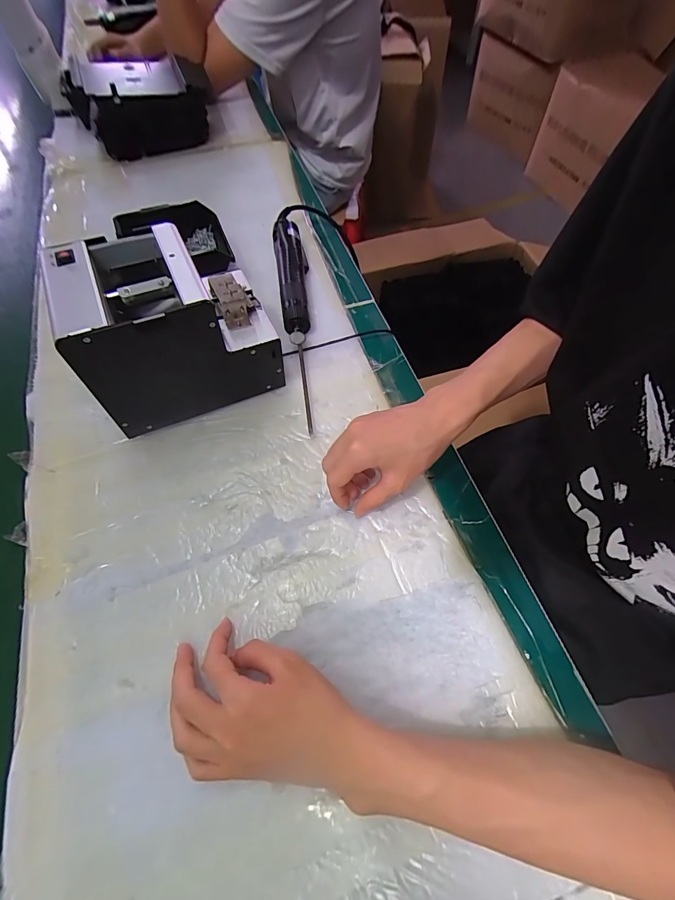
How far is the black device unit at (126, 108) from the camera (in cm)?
72.1
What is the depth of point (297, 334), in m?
0.473
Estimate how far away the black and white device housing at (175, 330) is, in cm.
40.0
